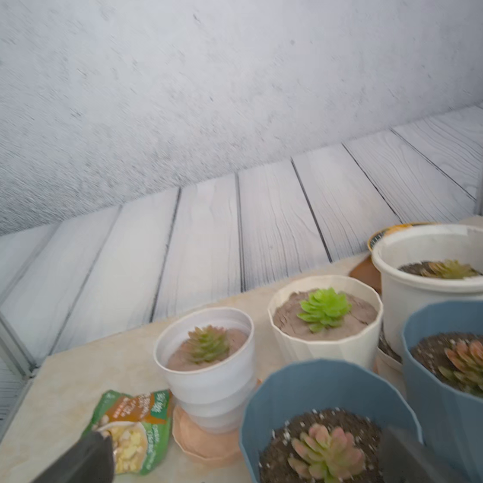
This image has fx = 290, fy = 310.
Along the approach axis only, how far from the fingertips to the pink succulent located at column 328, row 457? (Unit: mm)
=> The pink succulent located at column 328, row 457 is 87mm ahead.
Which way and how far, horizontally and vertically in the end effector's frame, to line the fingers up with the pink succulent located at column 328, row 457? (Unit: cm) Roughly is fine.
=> The alignment correction needed for the pink succulent located at column 328, row 457 in the gripper's own frame is 7cm to the right and 15cm down.
